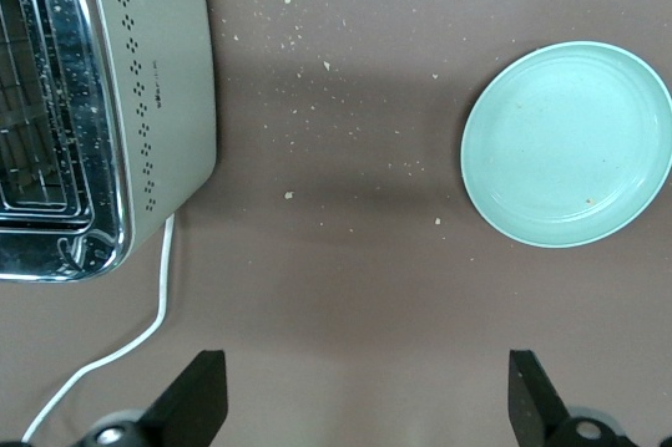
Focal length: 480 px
To get to the crumb-dotted blue plate at (571, 136), must the toaster move right or left in the picture? Answer: right
would the crumb-dotted blue plate at (571, 136) travel farther from the camera or closer to it on its way to the toaster? Answer: closer
